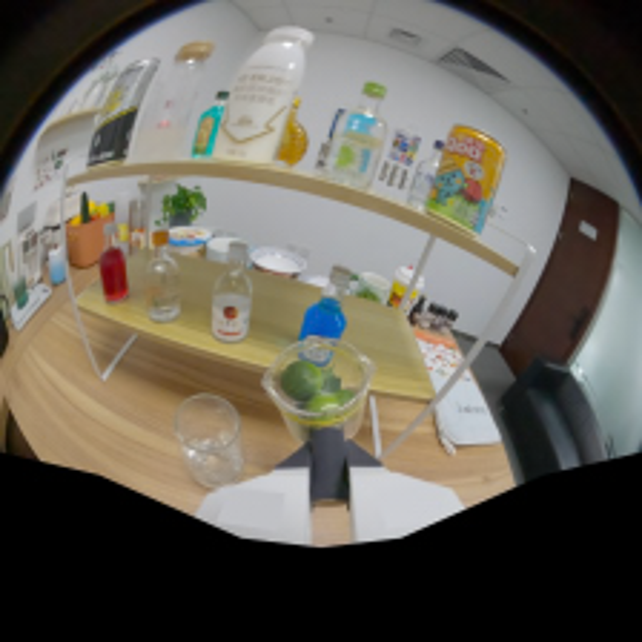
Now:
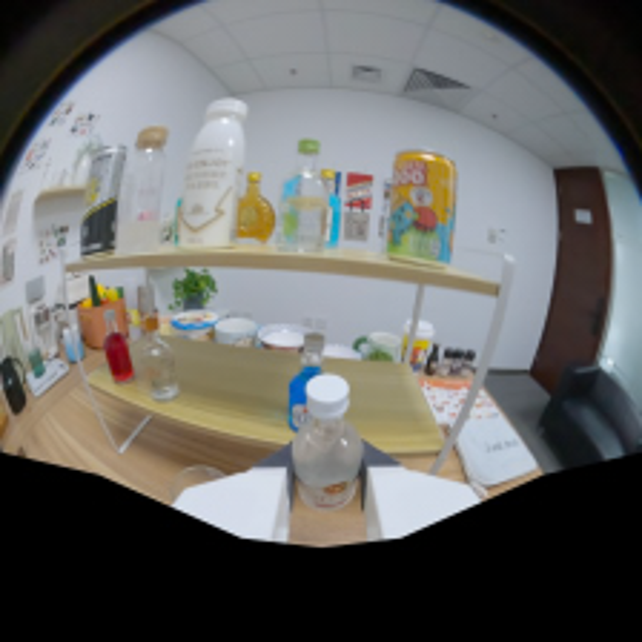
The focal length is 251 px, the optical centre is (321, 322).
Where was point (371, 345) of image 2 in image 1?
[360, 283]
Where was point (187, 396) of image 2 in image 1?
[188, 317]
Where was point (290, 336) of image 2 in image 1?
[284, 262]
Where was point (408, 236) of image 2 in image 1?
[454, 200]
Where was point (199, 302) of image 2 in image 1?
[187, 219]
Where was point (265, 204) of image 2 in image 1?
[300, 130]
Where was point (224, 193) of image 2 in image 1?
[278, 111]
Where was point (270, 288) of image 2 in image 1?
[260, 210]
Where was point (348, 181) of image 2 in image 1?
hidden
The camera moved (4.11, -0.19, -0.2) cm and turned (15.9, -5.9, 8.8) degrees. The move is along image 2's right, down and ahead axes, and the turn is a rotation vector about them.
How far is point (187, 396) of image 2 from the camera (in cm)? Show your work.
Same point in image 1: (188, 317)
Lens distortion: too large to triangulate
Depth ≈ 25.9 cm
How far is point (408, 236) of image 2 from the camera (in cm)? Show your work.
Same point in image 1: (454, 200)
Lens distortion: too large to triangulate
Depth ≈ 16.7 cm
